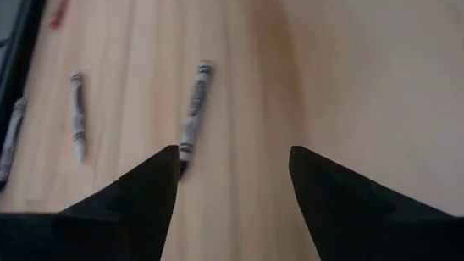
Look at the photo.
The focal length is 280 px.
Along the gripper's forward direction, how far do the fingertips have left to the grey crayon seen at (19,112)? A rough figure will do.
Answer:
15 centimetres
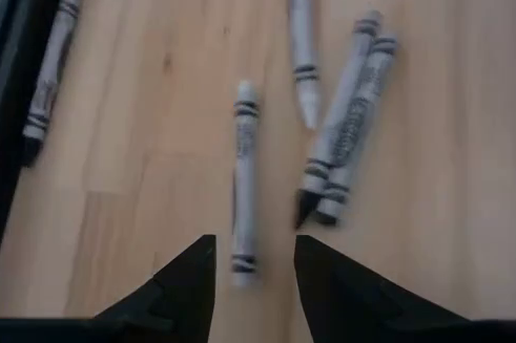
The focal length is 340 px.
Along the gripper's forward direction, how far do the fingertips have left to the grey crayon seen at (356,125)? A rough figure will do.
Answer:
3 centimetres
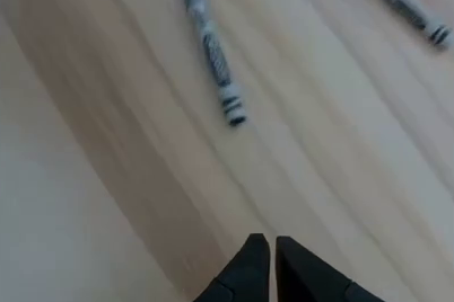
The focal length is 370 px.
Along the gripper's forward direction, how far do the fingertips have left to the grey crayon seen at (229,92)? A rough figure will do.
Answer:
8 centimetres
